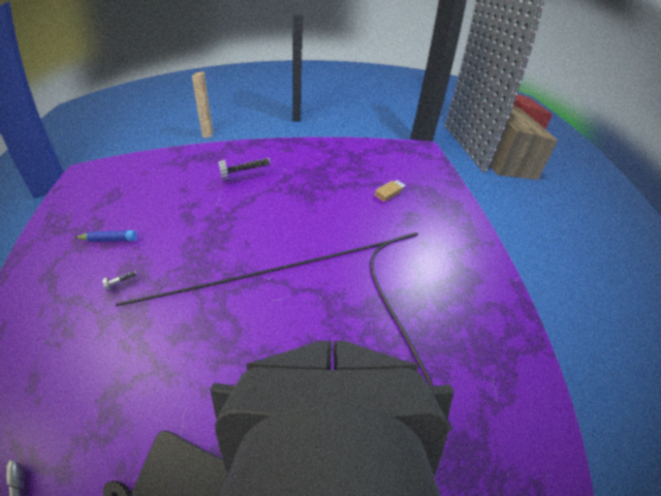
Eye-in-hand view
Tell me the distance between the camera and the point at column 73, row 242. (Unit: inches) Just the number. 11.1
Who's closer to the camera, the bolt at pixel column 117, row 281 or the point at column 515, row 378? point at column 515, row 378
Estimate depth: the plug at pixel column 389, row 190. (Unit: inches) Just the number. 14.2
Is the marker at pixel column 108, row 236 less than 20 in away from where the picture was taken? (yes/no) Yes
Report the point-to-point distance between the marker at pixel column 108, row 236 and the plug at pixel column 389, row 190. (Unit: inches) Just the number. 14.0
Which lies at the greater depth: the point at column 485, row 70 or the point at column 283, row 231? point at column 485, row 70
